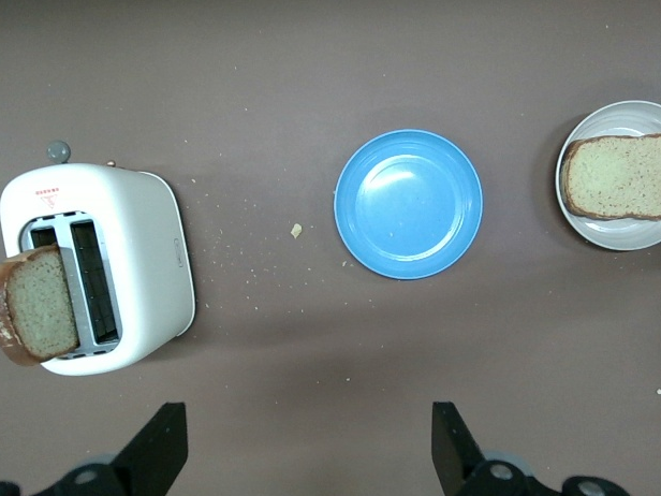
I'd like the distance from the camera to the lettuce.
The camera can't see the lettuce from here.
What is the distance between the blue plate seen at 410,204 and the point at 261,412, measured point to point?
Around 36.8 cm
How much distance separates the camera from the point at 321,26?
Around 56.3 cm
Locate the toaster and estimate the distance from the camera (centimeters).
129,260, 43.2 cm
